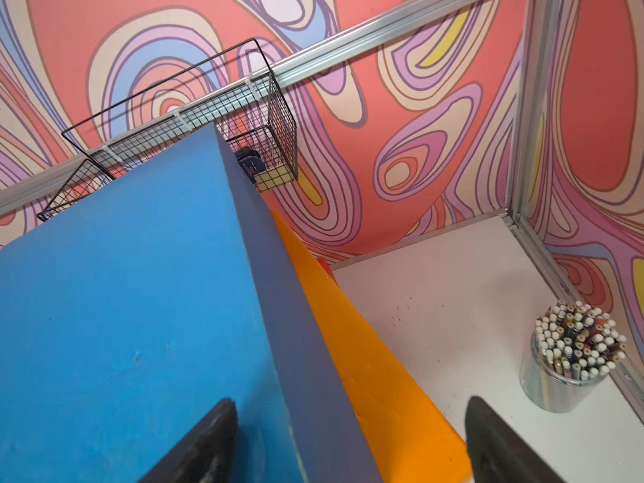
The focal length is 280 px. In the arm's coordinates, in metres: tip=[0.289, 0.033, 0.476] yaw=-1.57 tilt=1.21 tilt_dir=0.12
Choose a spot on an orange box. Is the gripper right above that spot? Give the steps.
Orange box: at (382, 406)
Where the gripper would land: (410, 464)
Gap right in the picture ≈ -0.016 m
Gap up in the picture ≈ 0.032 m
Picture right, in the arm's axes = (cos(yaw), sin(yaw)) = (cos(-1.57), sin(-1.57)) = (0.001, -1.000)
Picture up, in the arm's axes = (-sin(yaw), cos(yaw)) = (1.000, 0.001)
Move = gap right × picture right + gap up × picture up = -0.016 × (0.001, -1.000) + 0.032 × (1.000, 0.001) = (0.032, 0.016) m
New position = tip + move = (0.289, 0.033) + (0.032, 0.016) = (0.321, 0.049) m
Distance to move = √(0.032² + 0.016²) = 0.036 m
Lined up (within 0.02 m)? 0.036 ≥ 0.02, so no
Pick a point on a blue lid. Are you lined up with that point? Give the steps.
Blue lid: at (94, 327)
Where the gripper would land: (410, 464)
Gap right in the picture ≈ -0.153 m
Gap up in the picture ≈ 0.049 m
Picture right, in the arm's axes = (cos(yaw), sin(yaw)) = (cos(-1.57), sin(-1.57)) = (0.001, -1.000)
Picture up, in the arm's axes = (-sin(yaw), cos(yaw)) = (1.000, 0.001)
Move = gap right × picture right + gap up × picture up = -0.153 × (0.001, -1.000) + 0.049 × (1.000, 0.001) = (0.049, 0.153) m
New position = tip + move = (0.289, 0.033) + (0.049, 0.153) = (0.338, 0.186) m
Distance to move = √(0.049² + 0.153²) = 0.161 m
Lined up (within 0.02 m)? 0.161 ≥ 0.02, so no
